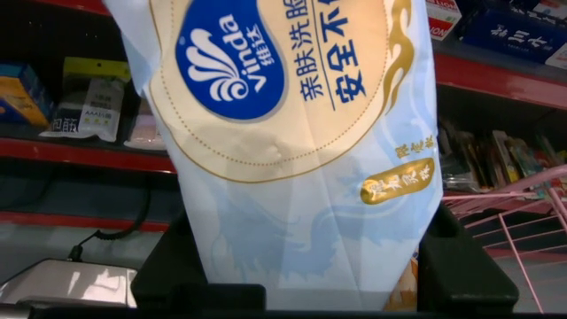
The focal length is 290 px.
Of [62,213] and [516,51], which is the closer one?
[516,51]

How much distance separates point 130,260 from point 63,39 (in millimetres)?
698

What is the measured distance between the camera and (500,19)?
409 mm

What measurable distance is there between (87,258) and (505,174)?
1.364 meters

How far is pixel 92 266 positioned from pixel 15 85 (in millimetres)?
589

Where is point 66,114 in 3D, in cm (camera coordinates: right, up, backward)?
(-47.9, 10.6, -64.2)

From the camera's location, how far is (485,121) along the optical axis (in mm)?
969

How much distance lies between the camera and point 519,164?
2.997 ft

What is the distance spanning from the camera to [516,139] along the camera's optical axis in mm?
973

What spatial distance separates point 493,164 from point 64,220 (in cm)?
139.5

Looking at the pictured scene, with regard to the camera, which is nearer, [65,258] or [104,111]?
[104,111]

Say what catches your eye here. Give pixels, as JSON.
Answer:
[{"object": "pink cart wire", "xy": [523, 239]}]

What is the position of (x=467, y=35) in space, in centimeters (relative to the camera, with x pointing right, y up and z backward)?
(27.8, 19.1, -42.9)

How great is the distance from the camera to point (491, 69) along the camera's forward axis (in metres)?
0.429

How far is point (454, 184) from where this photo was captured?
2.610ft

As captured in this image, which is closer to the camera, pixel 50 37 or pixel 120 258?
pixel 50 37

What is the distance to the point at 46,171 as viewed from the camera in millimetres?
988

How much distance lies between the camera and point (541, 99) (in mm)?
459
